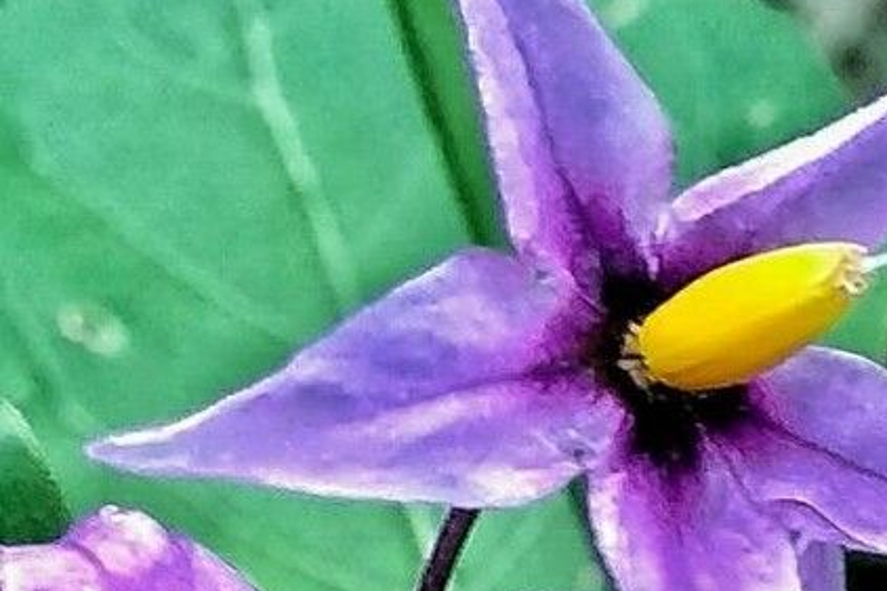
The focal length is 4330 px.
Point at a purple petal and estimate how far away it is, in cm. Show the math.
Position in the image: (413, 398)
Edge pixels: (97, 457), (585, 369)
Span in pixels = √((585 - 97)² + (457 - 369)²) = 496 px
True span ≈ 1.0 cm
Depth = focal length · true span / span in pixels = 4330 · 1.0 / 496 = 8.7 cm
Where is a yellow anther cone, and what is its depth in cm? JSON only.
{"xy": [747, 316], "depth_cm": 9.3}
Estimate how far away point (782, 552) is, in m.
0.09
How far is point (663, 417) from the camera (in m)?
0.10
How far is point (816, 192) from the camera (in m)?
0.10
